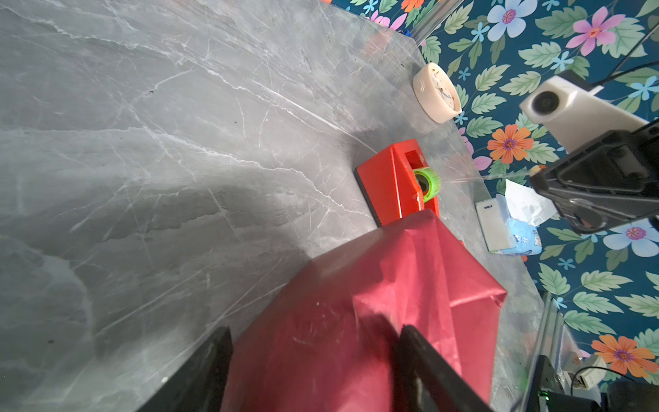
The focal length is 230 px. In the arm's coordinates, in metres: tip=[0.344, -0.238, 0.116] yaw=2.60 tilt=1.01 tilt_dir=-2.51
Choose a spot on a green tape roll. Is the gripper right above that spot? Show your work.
Green tape roll: pixel (426, 176)
Spot straight below the gripper: (314, 341)
Gap right in the image ≈ 0.177 m
Gap up in the image ≈ 0.148 m
Image right, in the arm's axes = (cos(yaw), sin(yaw)) = (cos(2.60), sin(2.60)) = (-0.857, 0.516)
Image up, in the arm's axes = (-sin(yaw), cos(yaw)) = (-0.516, -0.857)
Move = gap right × image right + gap up × image up = 0.177 × (-0.857, 0.516) + 0.148 × (-0.516, -0.857) = (-0.228, -0.036) m
New position = tip + move = (0.344, -0.238) + (-0.228, -0.036) = (0.116, -0.274) m
Distance to move = √((-0.228)² + (-0.036)²) = 0.231 m
Lined up (within 0.02 m)? 0.231 ≥ 0.02, so no
